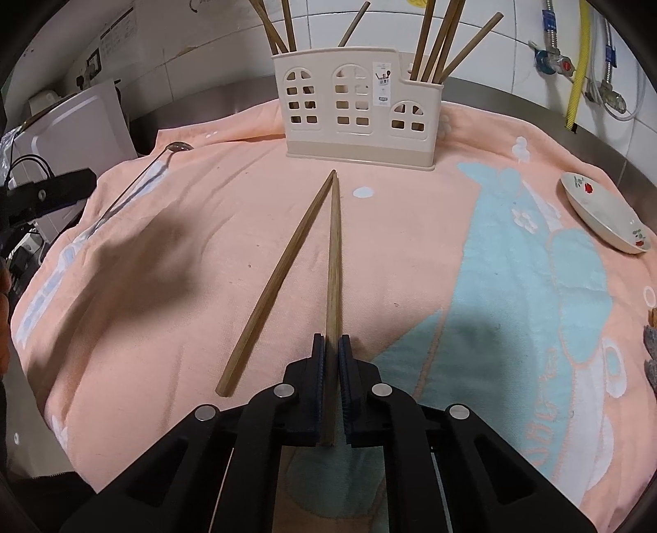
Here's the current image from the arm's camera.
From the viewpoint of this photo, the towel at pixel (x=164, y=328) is 14.0 centimeters away.
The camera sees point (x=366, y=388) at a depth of 8.1 centimeters.
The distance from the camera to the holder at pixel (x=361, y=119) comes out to 23.7 centimeters.
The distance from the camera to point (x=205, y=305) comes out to 15.1 centimeters.
